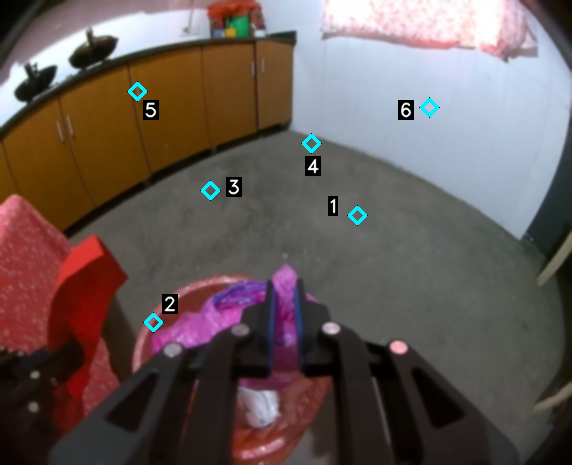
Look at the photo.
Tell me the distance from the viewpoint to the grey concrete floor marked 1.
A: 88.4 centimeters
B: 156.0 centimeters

A: 88.4 centimeters

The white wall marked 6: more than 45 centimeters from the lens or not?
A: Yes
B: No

A: Yes

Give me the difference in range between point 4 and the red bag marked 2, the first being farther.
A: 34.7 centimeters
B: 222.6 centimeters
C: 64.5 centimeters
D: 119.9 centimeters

D: 119.9 centimeters

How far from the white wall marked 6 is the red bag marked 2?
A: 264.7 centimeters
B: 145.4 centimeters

B: 145.4 centimeters

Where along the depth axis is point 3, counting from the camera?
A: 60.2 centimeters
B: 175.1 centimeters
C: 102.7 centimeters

C: 102.7 centimeters

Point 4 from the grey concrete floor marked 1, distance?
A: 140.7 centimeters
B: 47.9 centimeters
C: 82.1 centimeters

C: 82.1 centimeters

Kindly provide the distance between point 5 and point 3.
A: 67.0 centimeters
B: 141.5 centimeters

A: 67.0 centimeters

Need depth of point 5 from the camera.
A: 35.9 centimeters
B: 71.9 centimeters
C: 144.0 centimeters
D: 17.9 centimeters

B: 71.9 centimeters

